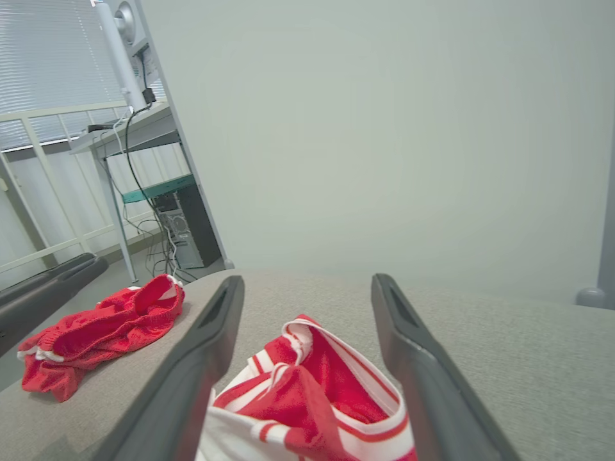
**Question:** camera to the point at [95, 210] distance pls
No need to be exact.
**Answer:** 215 centimetres

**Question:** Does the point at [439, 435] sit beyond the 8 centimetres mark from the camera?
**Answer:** No

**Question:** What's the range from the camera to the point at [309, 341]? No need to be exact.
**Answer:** 21 centimetres

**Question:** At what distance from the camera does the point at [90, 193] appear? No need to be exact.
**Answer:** 213 centimetres

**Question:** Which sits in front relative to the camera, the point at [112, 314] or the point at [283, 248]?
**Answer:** The point at [112, 314]

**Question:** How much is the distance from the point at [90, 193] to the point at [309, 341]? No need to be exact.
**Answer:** 245 centimetres

